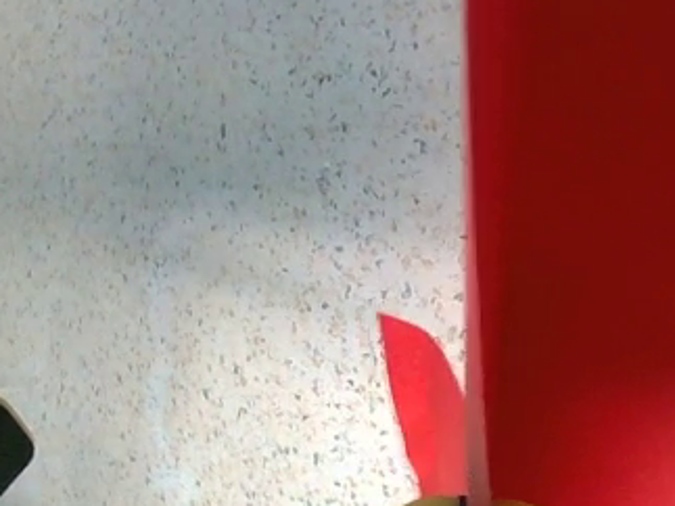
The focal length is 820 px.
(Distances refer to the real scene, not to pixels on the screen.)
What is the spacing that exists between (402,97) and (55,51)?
264 mm

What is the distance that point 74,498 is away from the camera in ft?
1.51

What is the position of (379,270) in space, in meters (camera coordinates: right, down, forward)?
(0.013, 0.005, 0.252)

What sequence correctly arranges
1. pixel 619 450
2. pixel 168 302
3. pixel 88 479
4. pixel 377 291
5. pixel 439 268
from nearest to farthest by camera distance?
pixel 619 450 → pixel 439 268 → pixel 377 291 → pixel 168 302 → pixel 88 479

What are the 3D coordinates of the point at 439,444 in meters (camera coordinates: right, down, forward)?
(0.030, 0.055, 0.236)

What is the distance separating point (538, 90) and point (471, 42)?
1.21 inches

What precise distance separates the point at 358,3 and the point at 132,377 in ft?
0.72

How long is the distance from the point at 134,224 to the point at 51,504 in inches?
7.98

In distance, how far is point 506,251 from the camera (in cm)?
19.9

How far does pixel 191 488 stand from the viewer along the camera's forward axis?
357 millimetres

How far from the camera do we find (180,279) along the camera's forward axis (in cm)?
35.1

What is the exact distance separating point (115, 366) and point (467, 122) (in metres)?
0.25

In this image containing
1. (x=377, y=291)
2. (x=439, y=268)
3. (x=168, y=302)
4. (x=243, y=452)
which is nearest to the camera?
(x=439, y=268)

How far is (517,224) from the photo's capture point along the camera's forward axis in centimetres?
19.7

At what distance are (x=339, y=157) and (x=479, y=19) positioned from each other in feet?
0.23

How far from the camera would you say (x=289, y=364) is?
29.3cm

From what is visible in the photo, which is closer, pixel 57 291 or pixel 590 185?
pixel 590 185

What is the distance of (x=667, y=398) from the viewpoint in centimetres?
16.5

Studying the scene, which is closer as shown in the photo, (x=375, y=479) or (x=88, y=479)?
(x=375, y=479)

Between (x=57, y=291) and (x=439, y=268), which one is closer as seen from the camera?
(x=439, y=268)

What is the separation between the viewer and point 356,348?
26.3cm

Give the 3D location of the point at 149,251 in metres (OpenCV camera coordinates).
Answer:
(-0.080, -0.001, 0.371)

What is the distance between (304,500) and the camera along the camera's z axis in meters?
0.29
